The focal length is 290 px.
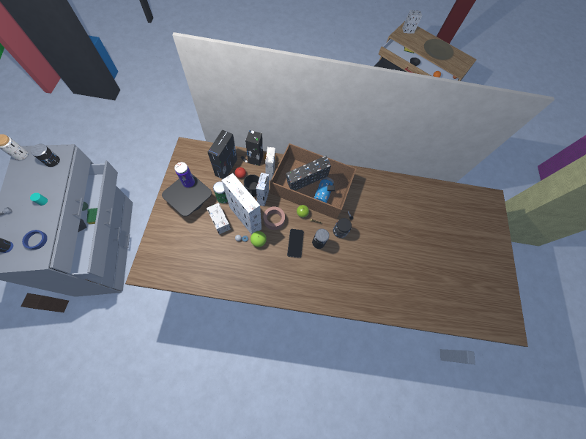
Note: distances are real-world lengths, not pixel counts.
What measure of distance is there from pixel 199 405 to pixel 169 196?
52.75 inches

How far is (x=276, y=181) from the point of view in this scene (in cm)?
158.0

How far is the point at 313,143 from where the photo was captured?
2016mm

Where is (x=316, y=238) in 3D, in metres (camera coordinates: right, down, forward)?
(0.108, 0.087, 1.364)

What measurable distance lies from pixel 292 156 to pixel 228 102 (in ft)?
1.799

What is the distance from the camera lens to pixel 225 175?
1559 mm

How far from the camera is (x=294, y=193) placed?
1458 mm

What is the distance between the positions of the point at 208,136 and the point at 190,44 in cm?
72.3

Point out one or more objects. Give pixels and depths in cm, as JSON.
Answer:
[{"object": "jar", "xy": [184, 174], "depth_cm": 133.7}, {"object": "box", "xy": [270, 162], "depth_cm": 143.1}, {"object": "mug", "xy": [251, 184], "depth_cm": 157.0}]

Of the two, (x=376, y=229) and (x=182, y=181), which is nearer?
(x=182, y=181)

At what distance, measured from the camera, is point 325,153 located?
210.3cm

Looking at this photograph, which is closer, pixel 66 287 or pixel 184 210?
pixel 184 210

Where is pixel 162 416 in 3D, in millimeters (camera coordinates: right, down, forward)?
(-802, 1210, 1787)

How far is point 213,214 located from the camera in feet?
4.624

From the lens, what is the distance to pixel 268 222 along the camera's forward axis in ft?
4.740

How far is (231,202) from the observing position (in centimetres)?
138.4

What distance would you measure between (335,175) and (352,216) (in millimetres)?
258
